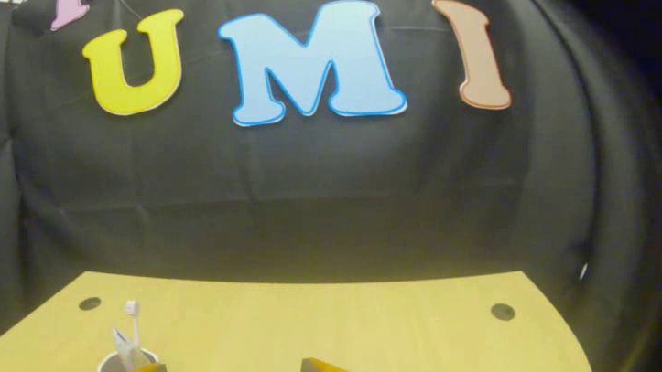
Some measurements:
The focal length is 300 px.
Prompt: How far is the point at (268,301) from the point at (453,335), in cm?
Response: 35.9 cm.

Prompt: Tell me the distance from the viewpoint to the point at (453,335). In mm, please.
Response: 412 mm.

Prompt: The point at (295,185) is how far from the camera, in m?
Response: 0.626 m.

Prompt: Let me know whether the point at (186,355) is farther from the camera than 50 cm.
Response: No.

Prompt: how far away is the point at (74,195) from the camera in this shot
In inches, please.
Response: 23.7 in.

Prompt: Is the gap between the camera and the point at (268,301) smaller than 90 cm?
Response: Yes.

